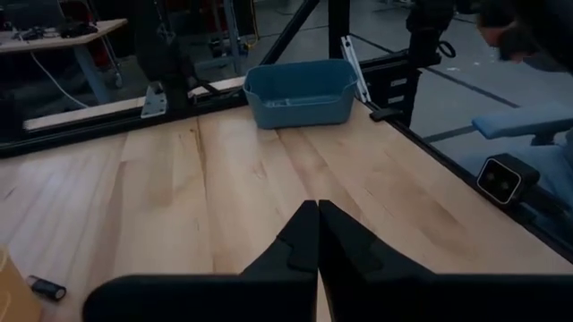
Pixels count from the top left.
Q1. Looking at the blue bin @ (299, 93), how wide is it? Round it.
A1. I'd estimate 7 inches.

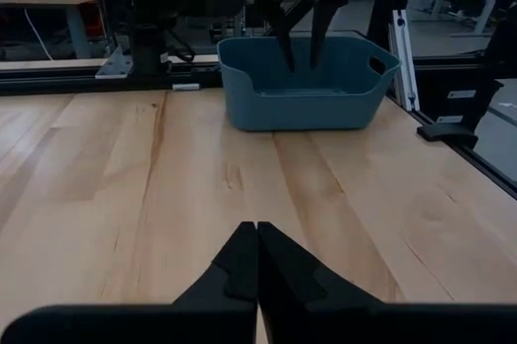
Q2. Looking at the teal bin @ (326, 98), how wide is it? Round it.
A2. I'd estimate 7 inches.

